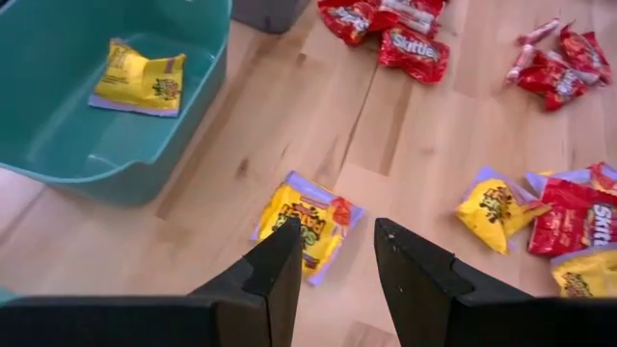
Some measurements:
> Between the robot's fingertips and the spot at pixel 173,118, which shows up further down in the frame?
The robot's fingertips are further down in the frame.
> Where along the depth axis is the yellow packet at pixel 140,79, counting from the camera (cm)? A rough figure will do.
Roughly 27 centimetres from the viewpoint.
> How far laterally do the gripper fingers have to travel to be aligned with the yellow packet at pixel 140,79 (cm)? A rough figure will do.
16 centimetres to the left to line up with the yellow packet at pixel 140,79.
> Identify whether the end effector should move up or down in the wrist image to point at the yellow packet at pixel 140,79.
Should be up.
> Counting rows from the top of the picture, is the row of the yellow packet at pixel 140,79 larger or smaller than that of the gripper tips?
The row number is smaller for the yellow packet at pixel 140,79.
